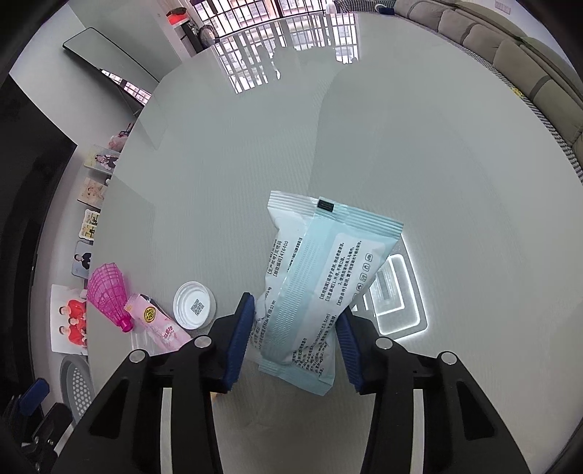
How much distance separates the camera from the surface at (152, 280)?
=> Measured from the camera, the surface at (152, 280) is 19.5 cm away.
Less than 20 cm from the camera: is that where the surface at (299, 379) is? (yes/no)
=> yes
Tell me the distance from the viewpoint to the surface at (241, 117).
=> The surface at (241, 117) lies at roughly 25.2 cm from the camera.
Is the camera more than 30 cm away from the surface at (387, 196)? (yes/no)
=> no
Camera-to-surface at (333, 333) range?
=> The depth of the surface at (333, 333) is 9.7 cm.
What's the as-the-crow-flies distance from the surface at (241, 117) to the surface at (152, 280)?
=> The distance from the surface at (241, 117) to the surface at (152, 280) is 22.6 cm.
